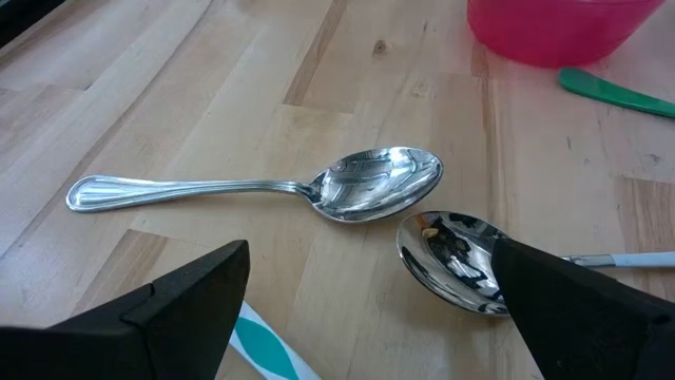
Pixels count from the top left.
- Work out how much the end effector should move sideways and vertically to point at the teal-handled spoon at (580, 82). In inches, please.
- right 5.3 in and up 1.9 in
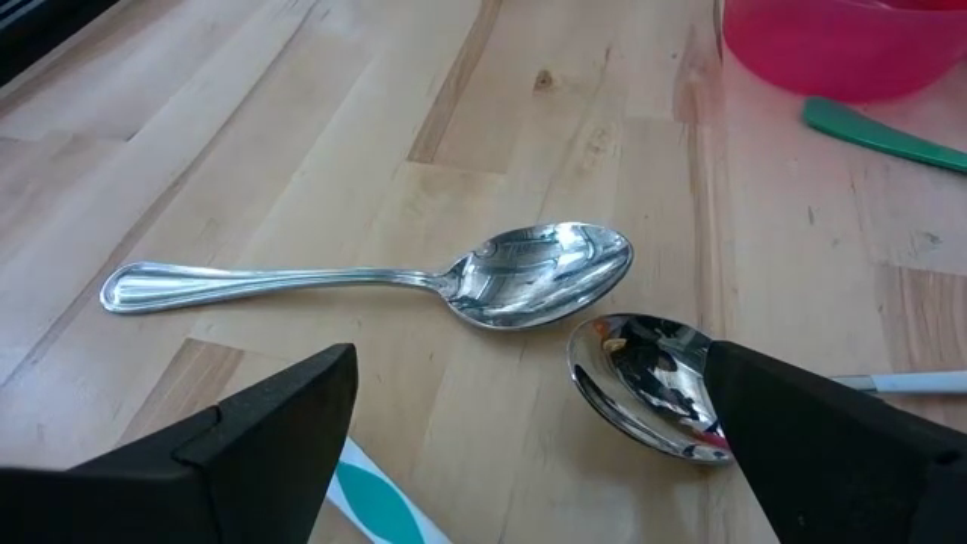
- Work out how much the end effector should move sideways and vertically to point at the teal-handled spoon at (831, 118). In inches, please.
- right 5.4 in and up 1.9 in
